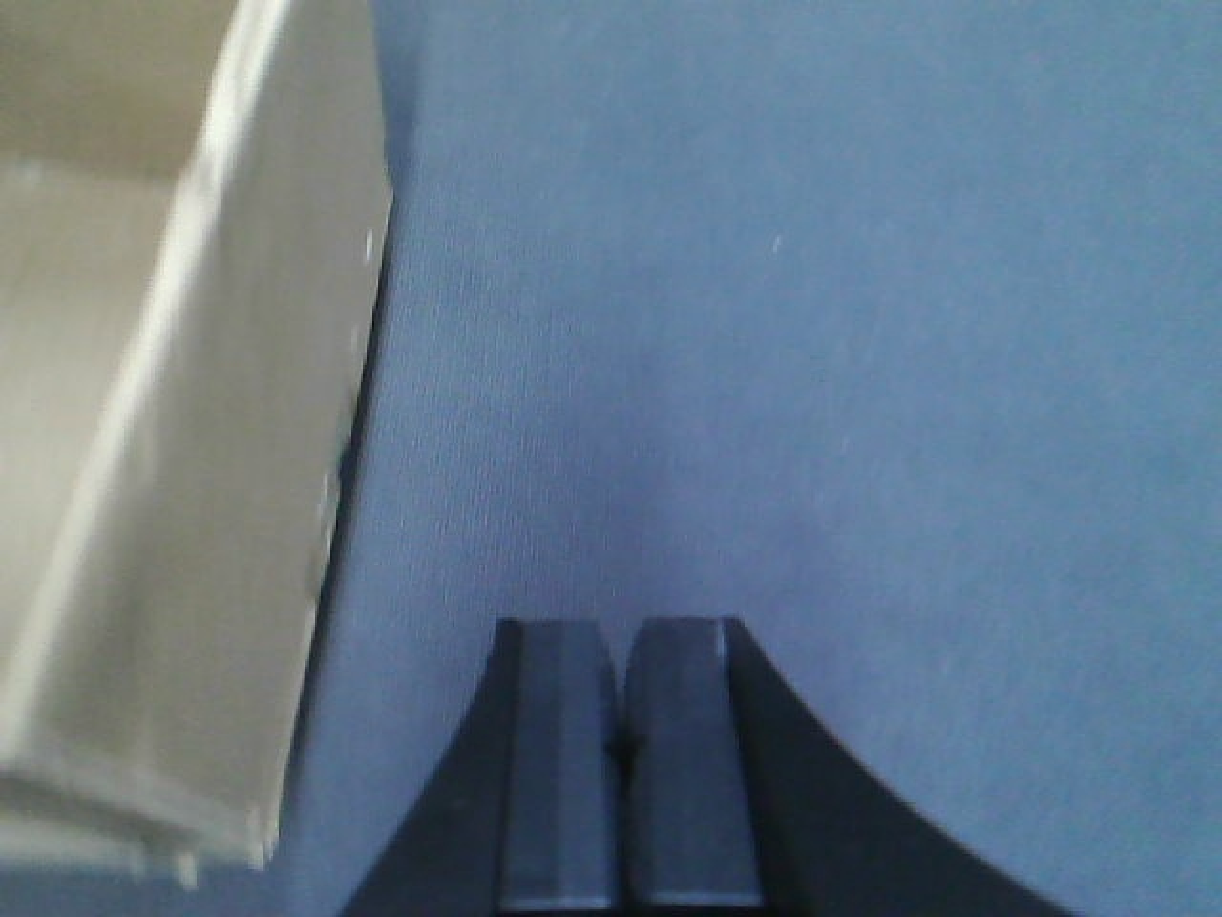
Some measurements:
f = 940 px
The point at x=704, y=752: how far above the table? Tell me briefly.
It's 279 millimeters up.
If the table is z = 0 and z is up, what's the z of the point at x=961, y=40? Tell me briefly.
Its height is 0 millimeters.
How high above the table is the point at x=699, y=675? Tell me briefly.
It's 273 millimeters up.
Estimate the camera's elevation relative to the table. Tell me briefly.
The camera is at 368 millimeters.
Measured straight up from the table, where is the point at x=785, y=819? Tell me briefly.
It's 291 millimeters up.
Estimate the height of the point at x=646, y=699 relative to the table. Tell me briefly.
It's 274 millimeters up.
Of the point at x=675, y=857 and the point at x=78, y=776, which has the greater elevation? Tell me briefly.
The point at x=675, y=857 is higher.
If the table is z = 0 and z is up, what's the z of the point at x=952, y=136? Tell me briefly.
Its height is 0 millimeters.
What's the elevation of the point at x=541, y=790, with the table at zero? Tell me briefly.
It's 283 millimeters up.
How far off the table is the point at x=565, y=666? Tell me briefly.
It's 271 millimeters up.
